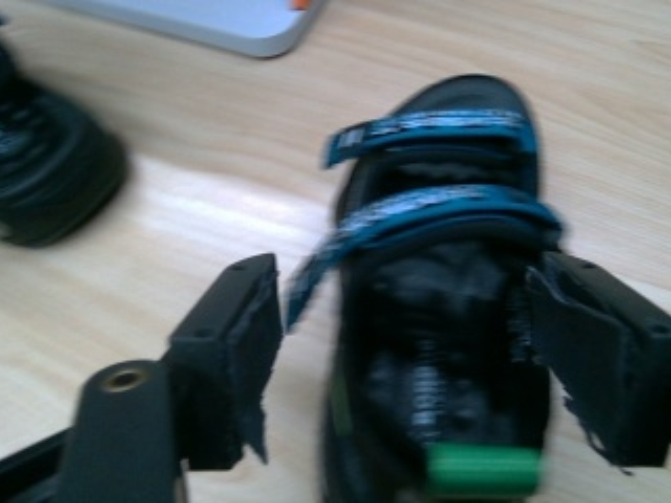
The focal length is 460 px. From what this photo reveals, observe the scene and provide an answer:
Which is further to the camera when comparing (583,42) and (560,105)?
(583,42)

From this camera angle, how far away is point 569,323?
81mm

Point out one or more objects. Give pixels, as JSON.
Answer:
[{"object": "loose blue strap", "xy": [307, 275]}]

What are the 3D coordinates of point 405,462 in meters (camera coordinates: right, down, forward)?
(0.019, 0.056, 0.119)

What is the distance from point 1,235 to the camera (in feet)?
0.658

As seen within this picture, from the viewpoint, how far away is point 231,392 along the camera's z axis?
0.070 meters

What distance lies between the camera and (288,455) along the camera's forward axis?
168mm

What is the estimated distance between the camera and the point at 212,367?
0.069m

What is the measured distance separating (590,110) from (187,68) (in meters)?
0.225

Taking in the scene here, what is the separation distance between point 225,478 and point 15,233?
5.19 inches

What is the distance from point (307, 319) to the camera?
0.191 meters

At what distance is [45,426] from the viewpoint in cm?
17.9

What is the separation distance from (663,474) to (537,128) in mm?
164

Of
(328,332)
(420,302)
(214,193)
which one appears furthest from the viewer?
(214,193)

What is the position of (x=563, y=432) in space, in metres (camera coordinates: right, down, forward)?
(0.085, 0.068, 0.163)

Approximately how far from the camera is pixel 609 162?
0.218 meters

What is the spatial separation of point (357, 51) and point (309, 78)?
1.37 inches

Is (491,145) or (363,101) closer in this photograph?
(491,145)
